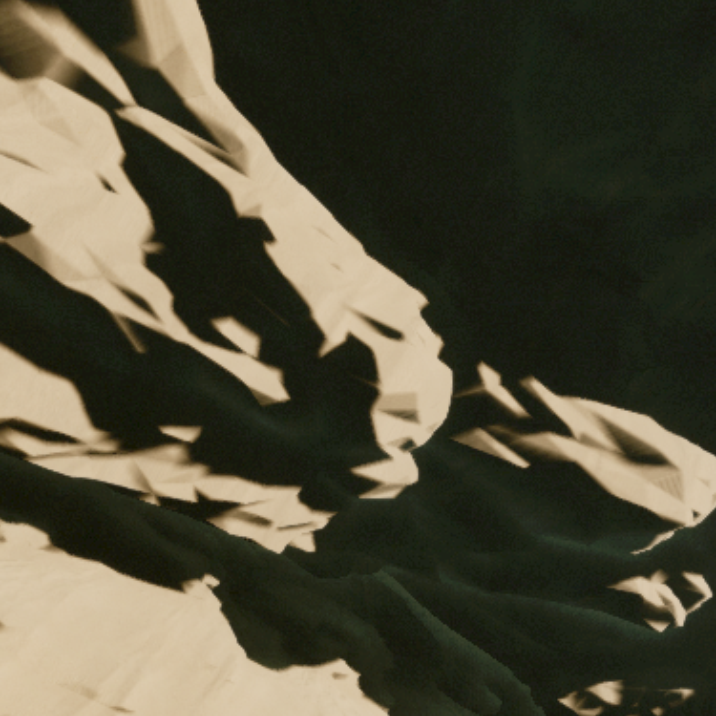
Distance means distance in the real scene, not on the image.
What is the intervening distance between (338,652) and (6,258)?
12.2 m

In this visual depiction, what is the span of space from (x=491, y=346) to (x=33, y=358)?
964 centimetres

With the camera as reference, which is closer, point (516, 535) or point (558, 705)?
point (516, 535)

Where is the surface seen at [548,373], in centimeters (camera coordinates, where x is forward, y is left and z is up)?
(1512, -489, -42)

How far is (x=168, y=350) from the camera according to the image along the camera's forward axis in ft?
36.3

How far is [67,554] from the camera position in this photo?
1227cm

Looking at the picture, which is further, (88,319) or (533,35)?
(533,35)

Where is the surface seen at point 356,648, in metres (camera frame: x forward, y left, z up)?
(16.99, 0.05, -8.54)

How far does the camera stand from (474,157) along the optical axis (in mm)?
16639

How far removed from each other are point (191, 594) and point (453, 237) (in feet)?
36.0

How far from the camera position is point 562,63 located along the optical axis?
599 inches

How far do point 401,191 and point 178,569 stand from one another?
1040 cm

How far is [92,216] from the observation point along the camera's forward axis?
10174mm

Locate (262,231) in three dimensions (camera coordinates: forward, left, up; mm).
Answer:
(10543, 1435, 1916)

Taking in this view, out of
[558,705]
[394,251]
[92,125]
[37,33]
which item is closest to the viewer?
[37,33]

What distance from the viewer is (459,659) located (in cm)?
4453

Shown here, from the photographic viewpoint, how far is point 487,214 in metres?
17.0

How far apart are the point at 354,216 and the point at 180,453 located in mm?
6032

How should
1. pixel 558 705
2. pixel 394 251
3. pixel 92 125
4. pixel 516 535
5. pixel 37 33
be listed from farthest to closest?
1. pixel 558 705
2. pixel 516 535
3. pixel 394 251
4. pixel 92 125
5. pixel 37 33

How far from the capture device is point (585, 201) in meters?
16.4

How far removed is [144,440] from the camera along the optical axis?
460 inches

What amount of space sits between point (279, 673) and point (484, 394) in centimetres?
822
